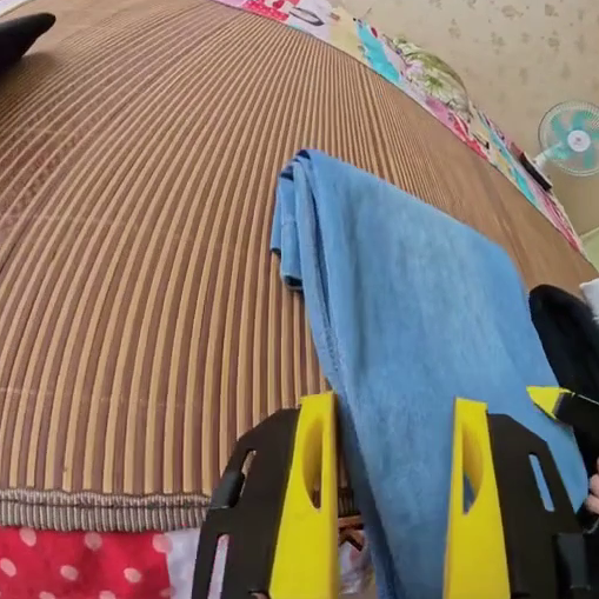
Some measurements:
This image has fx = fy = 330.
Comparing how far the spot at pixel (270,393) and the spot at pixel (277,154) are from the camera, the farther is the spot at pixel (277,154).
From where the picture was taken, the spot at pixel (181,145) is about 252 mm away.
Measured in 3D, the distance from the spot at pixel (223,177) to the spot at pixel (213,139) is 53 mm.
